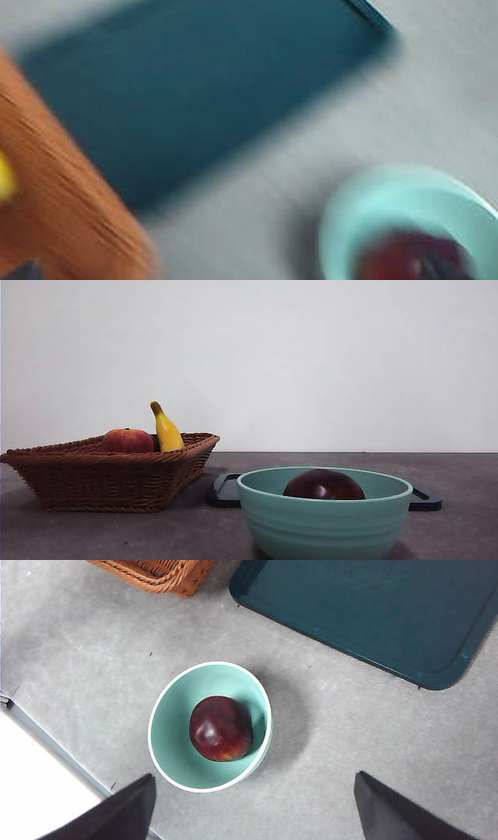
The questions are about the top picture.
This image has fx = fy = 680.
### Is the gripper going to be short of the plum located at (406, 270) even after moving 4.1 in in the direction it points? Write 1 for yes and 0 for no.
1

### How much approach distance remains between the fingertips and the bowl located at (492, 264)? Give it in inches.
Roughly 9.9 in

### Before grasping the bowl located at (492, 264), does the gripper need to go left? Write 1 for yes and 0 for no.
0

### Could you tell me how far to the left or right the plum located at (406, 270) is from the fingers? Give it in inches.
3.8 in right

